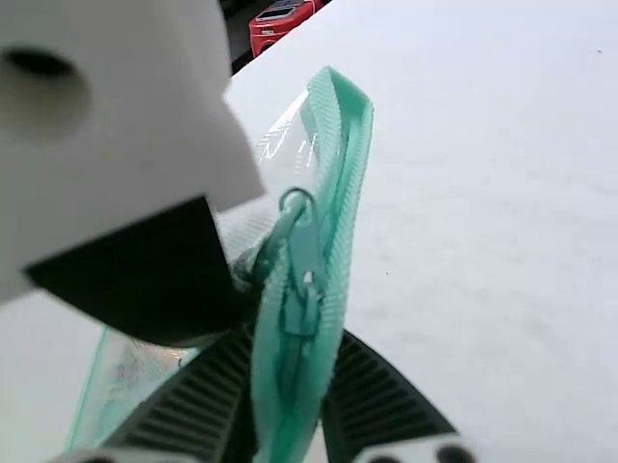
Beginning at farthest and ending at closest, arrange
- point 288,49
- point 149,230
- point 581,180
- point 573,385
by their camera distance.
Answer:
point 288,49, point 581,180, point 573,385, point 149,230

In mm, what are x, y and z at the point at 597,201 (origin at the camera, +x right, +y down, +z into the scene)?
(155, -18, 234)

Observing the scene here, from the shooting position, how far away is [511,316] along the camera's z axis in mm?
210

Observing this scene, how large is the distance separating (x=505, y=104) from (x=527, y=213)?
0.369 ft

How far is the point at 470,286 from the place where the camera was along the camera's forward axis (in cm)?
23.0

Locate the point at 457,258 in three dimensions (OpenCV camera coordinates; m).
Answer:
(0.084, 0.013, 0.244)

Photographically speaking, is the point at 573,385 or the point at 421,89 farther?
the point at 421,89

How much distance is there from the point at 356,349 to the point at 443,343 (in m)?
0.119

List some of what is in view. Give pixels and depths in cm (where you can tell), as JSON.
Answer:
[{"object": "zipper slider", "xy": [306, 259], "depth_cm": 10.4}, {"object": "white-and-black block", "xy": [107, 163]}]

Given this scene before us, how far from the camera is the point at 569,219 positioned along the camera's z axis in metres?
0.234

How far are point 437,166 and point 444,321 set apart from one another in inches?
4.88

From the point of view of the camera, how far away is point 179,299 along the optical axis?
94 mm

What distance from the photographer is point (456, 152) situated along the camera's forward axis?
0.999 feet

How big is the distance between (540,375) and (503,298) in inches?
1.65

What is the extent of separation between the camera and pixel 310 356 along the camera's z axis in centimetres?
10.2

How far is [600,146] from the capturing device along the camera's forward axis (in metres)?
0.259

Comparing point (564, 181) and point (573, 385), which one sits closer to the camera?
point (573, 385)

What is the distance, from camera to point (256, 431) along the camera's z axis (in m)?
0.096
